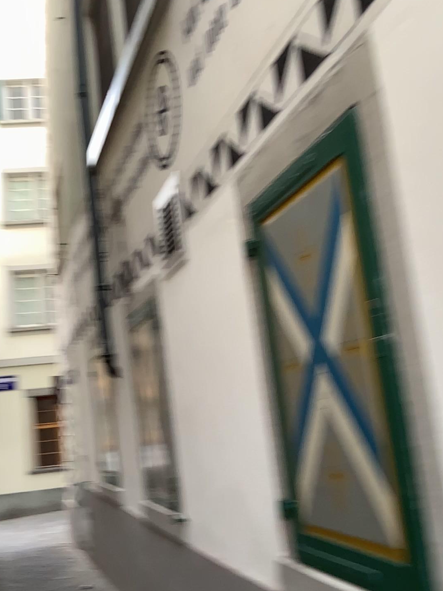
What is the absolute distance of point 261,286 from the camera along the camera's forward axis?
287 cm

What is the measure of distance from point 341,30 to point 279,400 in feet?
4.87

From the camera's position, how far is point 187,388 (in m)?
4.13

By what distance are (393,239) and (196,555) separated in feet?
9.57

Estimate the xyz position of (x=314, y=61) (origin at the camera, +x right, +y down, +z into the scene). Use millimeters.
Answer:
(321, -814, 2321)

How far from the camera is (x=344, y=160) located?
2142 mm

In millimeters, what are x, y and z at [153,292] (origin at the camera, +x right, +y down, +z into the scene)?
(-498, -21, 4813)

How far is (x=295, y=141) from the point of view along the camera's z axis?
2.48 m

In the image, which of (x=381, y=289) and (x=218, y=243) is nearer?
(x=381, y=289)

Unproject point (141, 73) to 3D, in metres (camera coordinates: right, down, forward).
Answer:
(-0.56, -1.55, 4.65)

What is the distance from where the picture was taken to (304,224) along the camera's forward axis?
245 cm

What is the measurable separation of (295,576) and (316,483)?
1.58ft

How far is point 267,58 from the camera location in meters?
2.66

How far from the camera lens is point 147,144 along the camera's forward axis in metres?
4.66

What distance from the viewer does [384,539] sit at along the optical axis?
2030 millimetres

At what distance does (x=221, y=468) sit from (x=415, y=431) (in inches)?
74.7

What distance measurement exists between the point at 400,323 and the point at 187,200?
2178mm

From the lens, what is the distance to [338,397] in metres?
2.28

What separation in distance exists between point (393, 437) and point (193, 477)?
234cm
